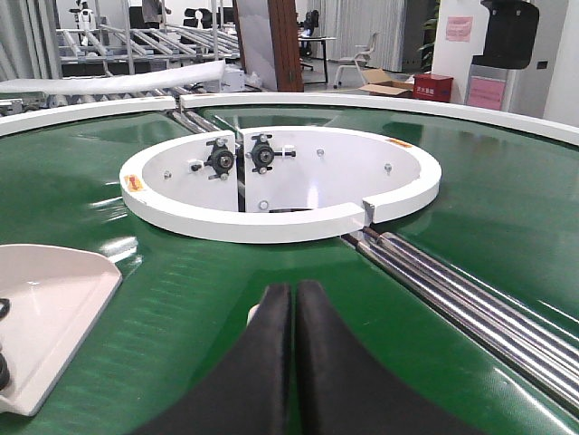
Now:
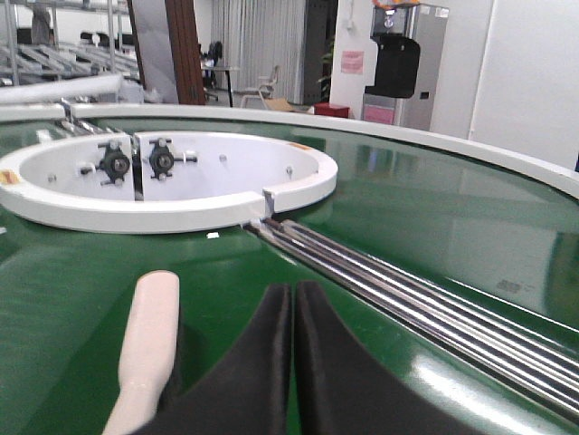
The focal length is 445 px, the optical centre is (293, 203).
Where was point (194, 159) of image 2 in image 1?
[293, 154]
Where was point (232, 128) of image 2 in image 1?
[329, 115]
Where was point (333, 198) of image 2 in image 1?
[434, 204]
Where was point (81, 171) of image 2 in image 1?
[192, 168]
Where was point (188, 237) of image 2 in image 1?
[291, 247]
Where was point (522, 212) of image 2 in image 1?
out of view
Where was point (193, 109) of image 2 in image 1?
[291, 95]
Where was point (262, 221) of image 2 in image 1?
[361, 230]
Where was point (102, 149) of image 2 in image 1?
[210, 147]
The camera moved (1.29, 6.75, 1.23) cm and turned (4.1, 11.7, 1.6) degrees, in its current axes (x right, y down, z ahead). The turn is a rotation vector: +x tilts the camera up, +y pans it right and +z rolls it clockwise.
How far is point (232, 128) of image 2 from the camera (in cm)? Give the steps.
Match in image 1: (329, 115)
Lens distortion: small
With the camera's turn undone = (329, 115) rotated by (-4.1, -11.7, -1.6) degrees = (236, 148)
Disparity in y = 148 − 128 = 20 px
Pixels from centre = 148 − 203 = -55 px
Depth = (focal length × move down − pixels from centre × move ahead) / disparity = (445 × 6.75 − (-55) × 1.23) / 20 = (3003.75 − (-67.65)) / 20 = 3071.4 / 20 = 153.6 cm
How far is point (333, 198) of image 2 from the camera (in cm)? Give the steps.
Match in image 1: (434, 204)
Lens distortion: small
With the camera's turn undone = (434, 204) rotated by (-4.1, -11.7, -1.6) degrees = (339, 233)
Disparity in y = 233 − 198 = 35 px
Pixels from centre = 233 − 203 = 30 px
Depth = (focal length × move down − pixels from centre × move ahead) / disparity = (445 × 6.75 − 30 × 1.23) / 35 = (3003.75 − 36.9) / 35 = 2966.85 / 35 = 84.8 cm
